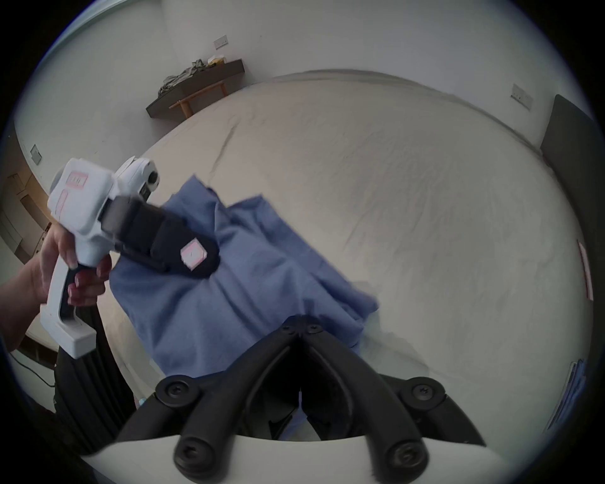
Depth estimate for the point at column 180, row 150, please. Answer: 40.3 cm.
The point at column 399, row 360 is how far from the camera? Answer: 11.3 cm.
Give an estimate of the distance between the point at column 285, row 339 and the point at column 176, row 308. Answer: 13.2 cm.
